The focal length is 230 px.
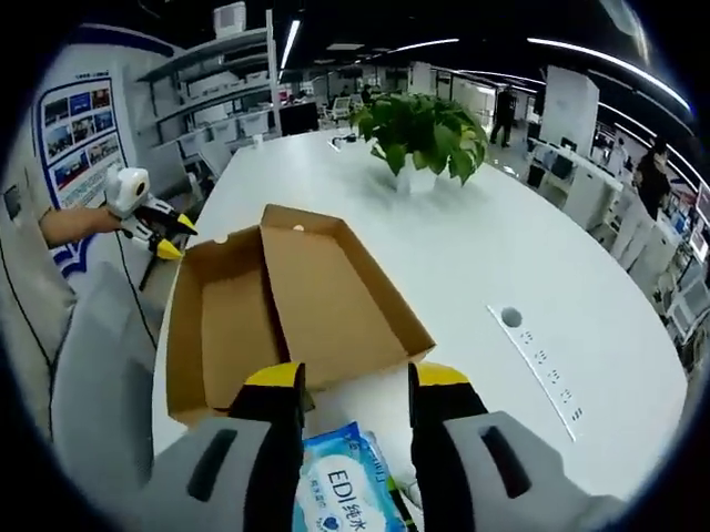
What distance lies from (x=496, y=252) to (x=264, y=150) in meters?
1.295

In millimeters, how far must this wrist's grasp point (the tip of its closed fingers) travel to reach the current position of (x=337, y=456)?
142

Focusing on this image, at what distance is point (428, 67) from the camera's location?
15.041 feet

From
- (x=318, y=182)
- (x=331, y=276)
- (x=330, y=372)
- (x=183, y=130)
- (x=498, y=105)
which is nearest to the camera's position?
(x=330, y=372)

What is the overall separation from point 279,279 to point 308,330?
8.2 cm

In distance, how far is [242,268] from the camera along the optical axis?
403 millimetres

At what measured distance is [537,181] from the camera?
2.570 metres

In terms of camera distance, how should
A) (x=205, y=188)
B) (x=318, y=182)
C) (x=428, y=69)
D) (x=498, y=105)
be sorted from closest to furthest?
1. (x=318, y=182)
2. (x=205, y=188)
3. (x=498, y=105)
4. (x=428, y=69)

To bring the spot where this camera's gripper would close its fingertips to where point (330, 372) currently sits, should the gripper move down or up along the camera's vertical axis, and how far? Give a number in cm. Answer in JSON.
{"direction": "down", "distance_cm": 5.1}

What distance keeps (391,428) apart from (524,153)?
16.941ft

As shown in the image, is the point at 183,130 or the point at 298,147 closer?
the point at 298,147

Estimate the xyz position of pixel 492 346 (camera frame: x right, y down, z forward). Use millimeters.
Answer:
(196, 122, 281)

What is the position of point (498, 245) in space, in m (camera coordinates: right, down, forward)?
(0.316, -0.037, 0.450)

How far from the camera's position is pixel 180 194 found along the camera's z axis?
1.598m

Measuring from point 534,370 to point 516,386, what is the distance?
1.70 inches

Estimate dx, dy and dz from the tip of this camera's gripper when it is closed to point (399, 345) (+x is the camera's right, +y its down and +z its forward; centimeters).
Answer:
(4.5, 5.3, 15.9)

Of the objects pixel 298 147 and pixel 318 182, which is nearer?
pixel 318 182

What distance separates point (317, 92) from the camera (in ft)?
16.349

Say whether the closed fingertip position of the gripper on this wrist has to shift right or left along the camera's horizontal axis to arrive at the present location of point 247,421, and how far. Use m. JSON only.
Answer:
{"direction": "left", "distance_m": 0.047}

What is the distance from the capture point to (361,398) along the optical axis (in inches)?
9.71

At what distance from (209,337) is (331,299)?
0.212 meters

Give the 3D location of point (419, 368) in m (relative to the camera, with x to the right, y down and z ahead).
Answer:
(0.029, 0.049, 0.097)

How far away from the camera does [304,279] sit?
1.009 feet

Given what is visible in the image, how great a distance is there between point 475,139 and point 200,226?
2.599ft

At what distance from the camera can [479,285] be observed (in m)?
0.369

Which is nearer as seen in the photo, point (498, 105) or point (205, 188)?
point (205, 188)

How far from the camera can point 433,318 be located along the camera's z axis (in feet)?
1.078
